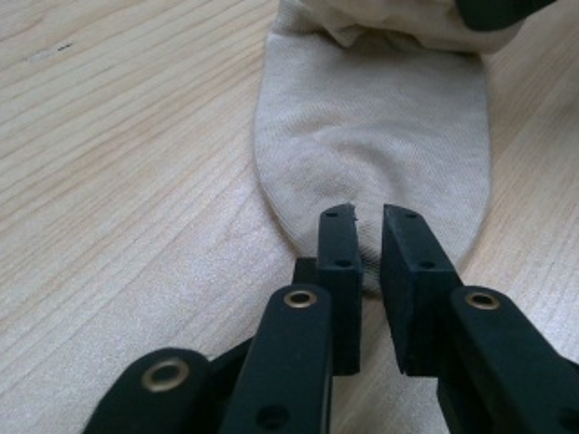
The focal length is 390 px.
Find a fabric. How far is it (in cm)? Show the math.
Pixel: (373, 125)
Edges: (257, 110), (488, 149)
Span in the image = sqrt((488 - 257)^2 + (149 - 110)^2) = 234 px
Real span ≈ 7.8 cm
Depth = focal length * real span / span in the image = 390 * 7.8 / 234 = 13.0 cm
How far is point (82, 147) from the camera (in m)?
0.13
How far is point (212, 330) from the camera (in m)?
0.10
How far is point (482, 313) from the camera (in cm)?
6.4
